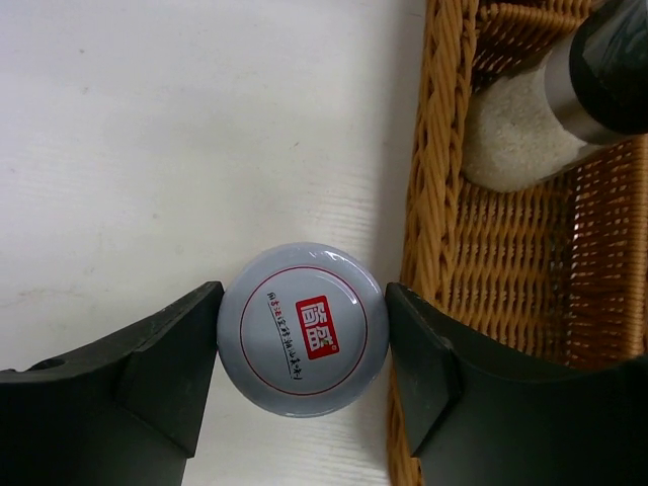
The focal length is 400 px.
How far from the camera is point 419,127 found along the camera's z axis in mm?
237

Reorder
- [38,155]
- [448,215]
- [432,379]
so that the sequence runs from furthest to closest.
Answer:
[38,155] → [448,215] → [432,379]

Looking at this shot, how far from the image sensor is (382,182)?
24.2cm

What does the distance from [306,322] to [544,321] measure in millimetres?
172

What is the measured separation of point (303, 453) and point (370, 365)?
0.125 meters

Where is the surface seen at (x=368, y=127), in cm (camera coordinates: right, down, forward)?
(3.2, -7.5, 24.4)

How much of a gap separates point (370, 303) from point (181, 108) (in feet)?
0.575

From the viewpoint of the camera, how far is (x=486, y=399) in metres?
0.060

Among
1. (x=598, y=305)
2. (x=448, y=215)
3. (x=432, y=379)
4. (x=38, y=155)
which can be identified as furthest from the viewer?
(x=38, y=155)

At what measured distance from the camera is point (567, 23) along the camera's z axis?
19.1 centimetres

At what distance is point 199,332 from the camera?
12.1 centimetres

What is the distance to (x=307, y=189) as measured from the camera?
238 mm

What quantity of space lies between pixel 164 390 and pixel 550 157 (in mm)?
187

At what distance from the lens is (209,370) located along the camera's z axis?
0.130 metres

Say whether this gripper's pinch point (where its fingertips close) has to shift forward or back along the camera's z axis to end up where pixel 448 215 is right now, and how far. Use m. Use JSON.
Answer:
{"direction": "forward", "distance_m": 0.033}

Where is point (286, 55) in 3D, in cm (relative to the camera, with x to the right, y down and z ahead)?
(-1.9, -12.0, 24.3)

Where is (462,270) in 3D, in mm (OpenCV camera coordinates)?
(86, 13, 233)

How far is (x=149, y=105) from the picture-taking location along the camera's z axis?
23.5 cm

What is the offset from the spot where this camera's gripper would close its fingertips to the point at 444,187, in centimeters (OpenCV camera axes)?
(6.4, -4.5, 3.3)

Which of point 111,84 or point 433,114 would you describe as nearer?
point 433,114

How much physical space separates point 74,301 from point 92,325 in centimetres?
1.7

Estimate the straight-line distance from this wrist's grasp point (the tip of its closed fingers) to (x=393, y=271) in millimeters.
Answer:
102

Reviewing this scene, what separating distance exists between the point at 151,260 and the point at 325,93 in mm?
145

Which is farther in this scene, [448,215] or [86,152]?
[86,152]

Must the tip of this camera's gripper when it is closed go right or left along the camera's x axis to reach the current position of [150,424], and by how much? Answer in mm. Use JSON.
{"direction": "left", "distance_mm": 32}

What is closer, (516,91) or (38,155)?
(516,91)

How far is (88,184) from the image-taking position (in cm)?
22.9
